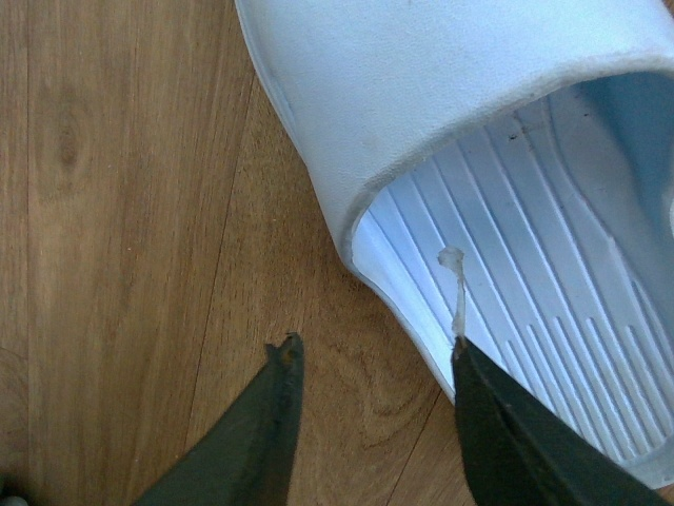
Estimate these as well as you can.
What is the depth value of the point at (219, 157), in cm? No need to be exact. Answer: In camera coordinates, the point at (219, 157) has a depth of 17 centimetres.
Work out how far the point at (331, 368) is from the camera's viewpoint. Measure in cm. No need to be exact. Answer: The camera is separated from the point at (331, 368) by 18 centimetres.
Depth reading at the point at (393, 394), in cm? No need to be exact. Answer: Seen from the camera, the point at (393, 394) lies at a depth of 17 centimetres.
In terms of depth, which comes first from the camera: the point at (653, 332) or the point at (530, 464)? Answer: Weighing the point at (653, 332) against the point at (530, 464) for camera distance, the nearer is the point at (530, 464).
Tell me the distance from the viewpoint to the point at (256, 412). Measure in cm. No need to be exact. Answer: Looking through the camera, the point at (256, 412) is about 7 centimetres away.
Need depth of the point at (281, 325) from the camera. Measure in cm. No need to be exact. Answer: In this image, the depth of the point at (281, 325) is roughly 18 centimetres.
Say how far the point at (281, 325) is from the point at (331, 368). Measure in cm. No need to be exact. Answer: The actual distance between the point at (281, 325) and the point at (331, 368) is close to 3 centimetres.
